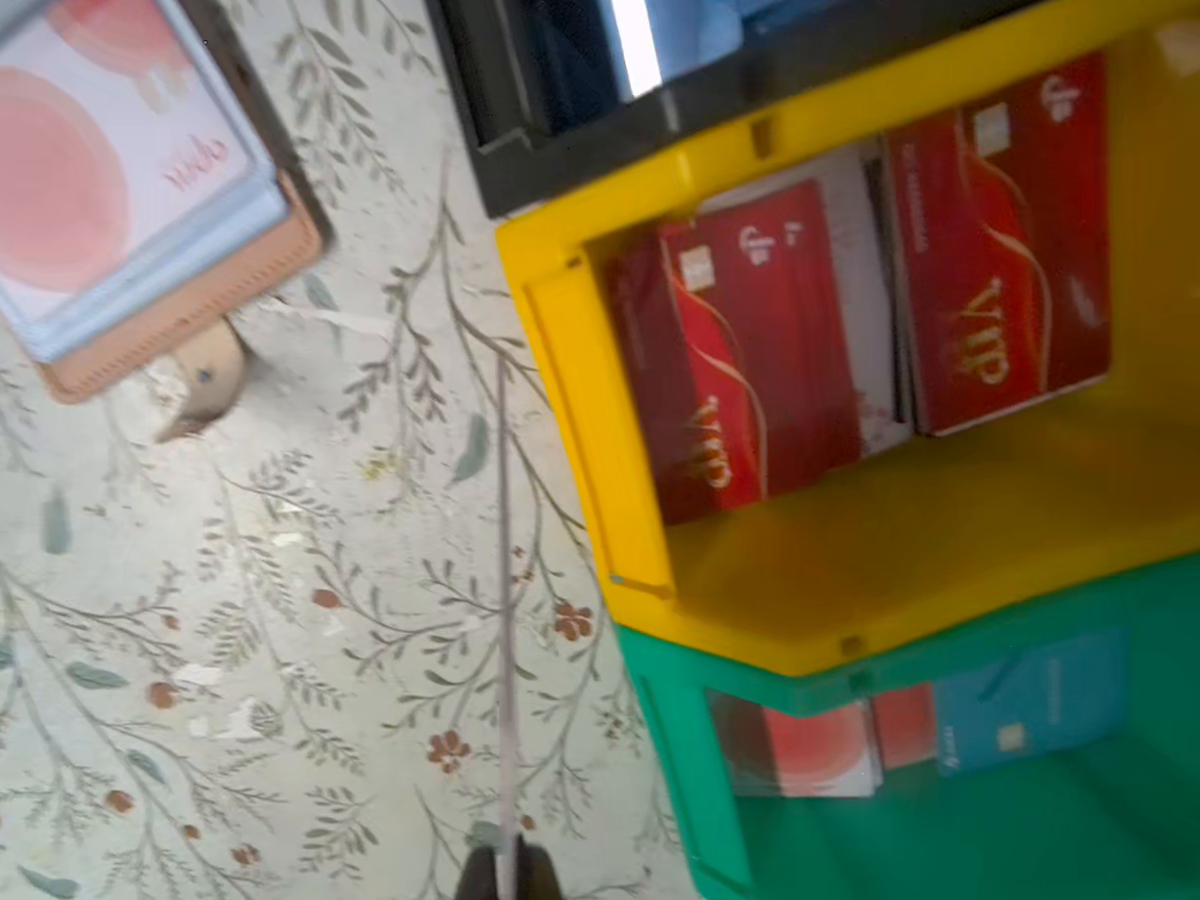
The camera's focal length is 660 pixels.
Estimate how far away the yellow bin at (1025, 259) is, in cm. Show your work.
Actual size: about 12.3 cm
Edges: (954, 38), (1126, 570)
Size in pixels = sqrt((1126 - 954)^2 + (570 - 38)^2) = 559 px
Depth = focal length * actual size / size in pixels = 660 * 12.3 / 559 = 14.5 cm
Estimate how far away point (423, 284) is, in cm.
21.1
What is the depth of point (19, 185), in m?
0.199
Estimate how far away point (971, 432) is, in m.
0.215
